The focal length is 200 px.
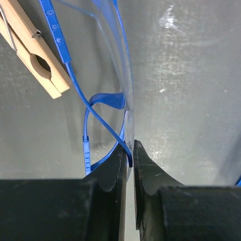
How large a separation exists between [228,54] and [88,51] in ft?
0.375

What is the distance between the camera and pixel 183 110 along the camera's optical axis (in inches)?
7.26

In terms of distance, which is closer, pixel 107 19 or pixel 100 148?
pixel 107 19

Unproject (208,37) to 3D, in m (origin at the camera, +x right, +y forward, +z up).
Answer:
(0.069, 0.149, 0.064)

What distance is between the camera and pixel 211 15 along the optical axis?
139 millimetres

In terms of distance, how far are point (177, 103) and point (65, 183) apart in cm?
16.0

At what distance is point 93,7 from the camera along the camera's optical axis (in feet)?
0.416

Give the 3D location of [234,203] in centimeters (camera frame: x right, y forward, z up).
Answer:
(1.9, 3.1, -1.4)

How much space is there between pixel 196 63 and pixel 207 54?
11 millimetres

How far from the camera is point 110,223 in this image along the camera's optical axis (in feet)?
0.188

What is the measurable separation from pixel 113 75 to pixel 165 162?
12.0 centimetres

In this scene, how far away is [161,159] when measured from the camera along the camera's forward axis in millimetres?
219

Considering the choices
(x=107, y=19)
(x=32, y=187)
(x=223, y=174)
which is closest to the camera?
(x=32, y=187)

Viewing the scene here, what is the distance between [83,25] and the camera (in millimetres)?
132

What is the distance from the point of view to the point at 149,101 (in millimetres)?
173

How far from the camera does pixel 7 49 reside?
0.134 meters

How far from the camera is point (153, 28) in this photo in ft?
0.458

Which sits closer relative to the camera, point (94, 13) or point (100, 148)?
point (94, 13)

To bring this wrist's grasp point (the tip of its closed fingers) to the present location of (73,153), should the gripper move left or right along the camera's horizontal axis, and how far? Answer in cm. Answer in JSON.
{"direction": "left", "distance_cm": 5.3}

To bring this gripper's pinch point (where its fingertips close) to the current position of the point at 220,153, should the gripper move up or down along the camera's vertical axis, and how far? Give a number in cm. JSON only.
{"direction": "down", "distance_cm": 2.1}

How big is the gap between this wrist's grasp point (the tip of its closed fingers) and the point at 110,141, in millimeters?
47

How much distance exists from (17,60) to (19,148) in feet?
0.272

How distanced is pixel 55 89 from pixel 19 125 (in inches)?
2.14

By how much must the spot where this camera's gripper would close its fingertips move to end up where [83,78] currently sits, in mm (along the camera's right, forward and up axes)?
(-36, 4, 52)

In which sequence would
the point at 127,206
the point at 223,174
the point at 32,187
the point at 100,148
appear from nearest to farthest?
the point at 32,187
the point at 127,206
the point at 100,148
the point at 223,174

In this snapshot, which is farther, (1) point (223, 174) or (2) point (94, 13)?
(1) point (223, 174)

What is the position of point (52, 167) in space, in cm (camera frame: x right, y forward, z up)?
(-6.8, 20.1, -4.8)
